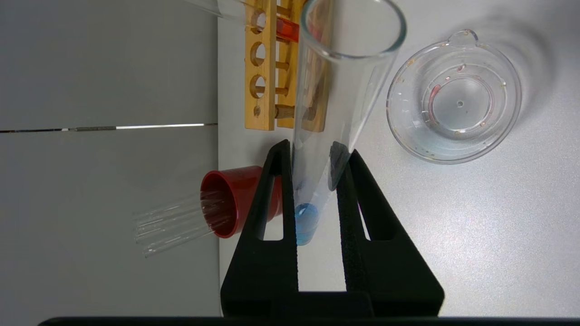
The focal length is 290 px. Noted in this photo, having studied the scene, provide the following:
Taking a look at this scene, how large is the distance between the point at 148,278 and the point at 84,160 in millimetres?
210

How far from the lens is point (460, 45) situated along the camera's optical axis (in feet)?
0.761

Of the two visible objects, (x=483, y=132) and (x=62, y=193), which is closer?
(x=483, y=132)

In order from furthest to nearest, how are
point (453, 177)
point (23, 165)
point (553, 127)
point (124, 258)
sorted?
point (124, 258), point (23, 165), point (453, 177), point (553, 127)

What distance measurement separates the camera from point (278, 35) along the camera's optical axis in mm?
290

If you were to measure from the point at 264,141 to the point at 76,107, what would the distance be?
0.777 feet

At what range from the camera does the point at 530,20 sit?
203 millimetres

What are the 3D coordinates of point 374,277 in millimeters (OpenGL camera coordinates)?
(21, -28, -71)

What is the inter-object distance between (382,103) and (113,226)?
0.389m

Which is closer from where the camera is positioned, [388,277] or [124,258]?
[388,277]

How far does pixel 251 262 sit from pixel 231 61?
1.357 feet

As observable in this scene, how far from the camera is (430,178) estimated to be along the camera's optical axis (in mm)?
264

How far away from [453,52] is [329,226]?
0.719 ft

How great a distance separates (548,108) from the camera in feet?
0.661

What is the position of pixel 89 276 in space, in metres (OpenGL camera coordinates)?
(-0.272, -0.159, -0.397)

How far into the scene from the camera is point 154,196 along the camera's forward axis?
0.444m

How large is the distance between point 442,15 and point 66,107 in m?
0.413

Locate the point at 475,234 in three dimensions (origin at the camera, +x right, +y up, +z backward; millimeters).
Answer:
(158, -62, -243)

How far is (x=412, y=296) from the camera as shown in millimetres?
66

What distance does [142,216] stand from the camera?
0.436 meters

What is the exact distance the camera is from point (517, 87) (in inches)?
8.23

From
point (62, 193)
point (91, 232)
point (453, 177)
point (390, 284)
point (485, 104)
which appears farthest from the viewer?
point (91, 232)

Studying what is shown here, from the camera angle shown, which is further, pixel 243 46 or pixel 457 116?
pixel 243 46
